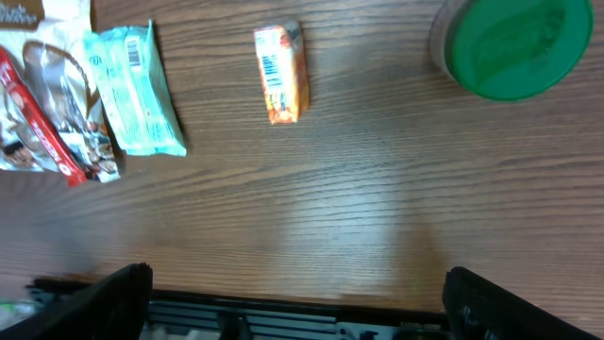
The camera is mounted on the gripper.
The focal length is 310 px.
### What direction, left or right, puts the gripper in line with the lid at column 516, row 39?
right

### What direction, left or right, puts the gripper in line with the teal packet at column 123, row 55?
left

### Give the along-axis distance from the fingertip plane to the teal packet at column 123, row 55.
23.7 centimetres

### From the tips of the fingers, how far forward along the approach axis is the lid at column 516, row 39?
10.0 centimetres

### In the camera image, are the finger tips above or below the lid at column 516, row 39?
below

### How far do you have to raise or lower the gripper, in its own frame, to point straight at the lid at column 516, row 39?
up: 6.7 centimetres

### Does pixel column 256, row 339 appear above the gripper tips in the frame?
no

